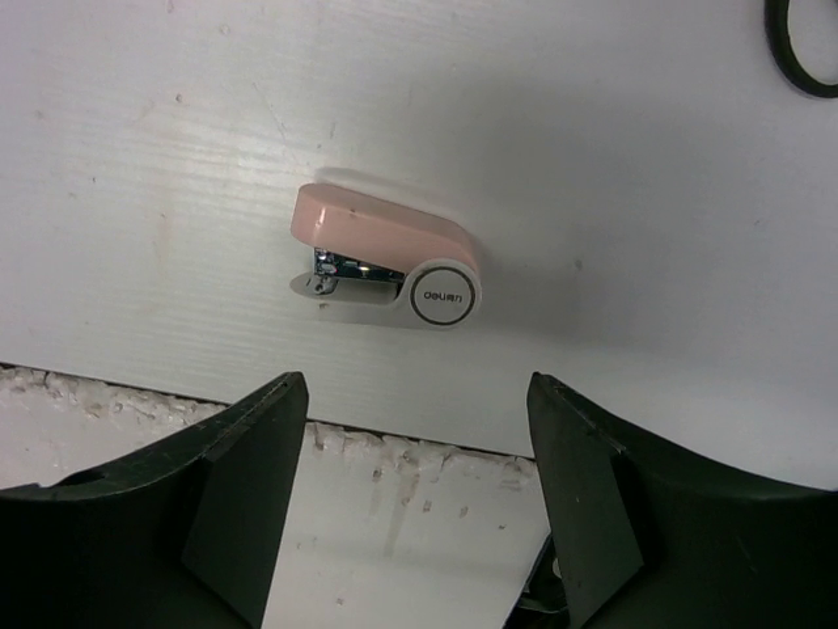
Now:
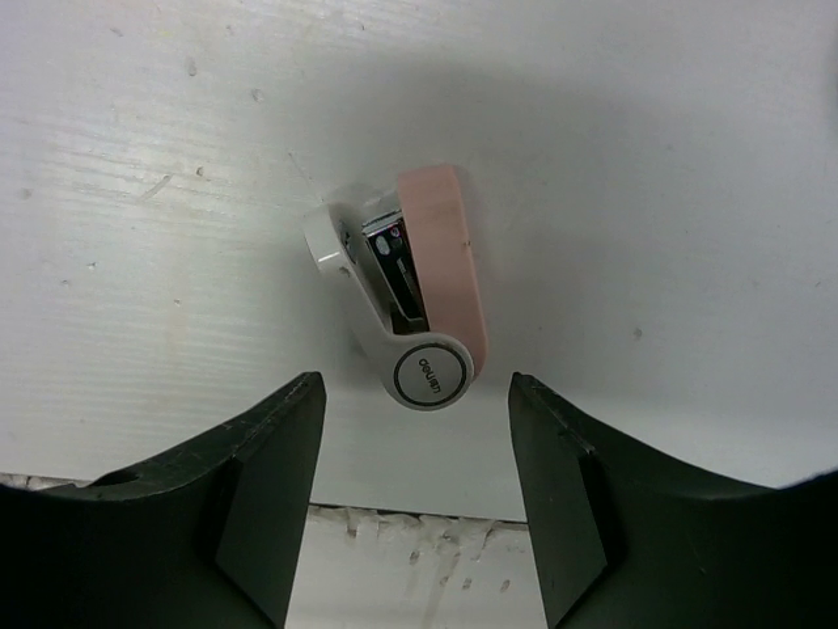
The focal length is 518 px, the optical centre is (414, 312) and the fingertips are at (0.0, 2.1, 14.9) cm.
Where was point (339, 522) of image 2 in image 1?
[308, 435]
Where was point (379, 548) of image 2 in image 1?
[344, 463]
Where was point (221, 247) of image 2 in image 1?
[198, 167]
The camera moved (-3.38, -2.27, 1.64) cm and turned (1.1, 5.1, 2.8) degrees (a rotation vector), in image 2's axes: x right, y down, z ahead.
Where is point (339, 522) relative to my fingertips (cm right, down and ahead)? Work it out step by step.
Match in image 1: (308, 435)
Lens distortion: small
Corrected for the turn = (308, 435) rotated by (-1.1, -5.1, -2.8) degrees = (265, 455)
Parallax in x = 265 − 339 = -74 px
Pixels from centre = 265 − 414 = -149 px
Depth = (focal length × move right − pixels from centre × move ahead) ÷ parallax = (518 × (-3.38) − (-149) × 1.64) ÷ (-74) = (-1750.84 − (-244.36)) ÷ (-74) = -1506.48 ÷ (-74) = 20.4 cm
Right of the camera = (x − centre x) × depth ÷ focal length = (339 − 414) × 20.4 ÷ 518 = -3.0 cm
Down from the camera = (y − centre y) × depth ÷ focal length = (522 − 312) × 20.4 ÷ 518 = 8.3 cm
From the fingertips = (right, down, depth) − fingertips = (-3.0, 8.3, 20.4) − (0.0, 2.1, 14.9) = (-3.0, 6.2, 5.5) cm
Between the fingers? no
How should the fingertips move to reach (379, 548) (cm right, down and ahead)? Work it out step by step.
Match in image 1: (344, 463)
Lens distortion: small
Corrected for the turn = (344, 463) rotated by (-1.1, -5.1, -2.8) degrees = (304, 481)
Parallax in x = 304 − 379 = -75 px
Pixels from centre = 304 − 414 = -110 px
Depth = (focal length × move right − pixels from centre × move ahead) ÷ parallax = (518 × (-3.38) − (-110) × 1.64) ÷ (-75) = (-1750.84 − (-180.4)) ÷ (-75) = -1570.44 ÷ (-75) = 20.9 cm
Right of the camera = (x − centre x) × depth ÷ focal length = (379 − 414) × 20.9 ÷ 518 = -1.4 cm
Down from the camera = (y − centre y) × depth ÷ focal length = (548 − 312) × 20.9 ÷ 518 = 9.5 cm
From the fingertips = (right, down, depth) − fingertips = (-1.4, 9.5, 20.9) − (0.0, 2.1, 14.9) = (-1.4, 7.4, 6.0) cm
Between the fingers? no
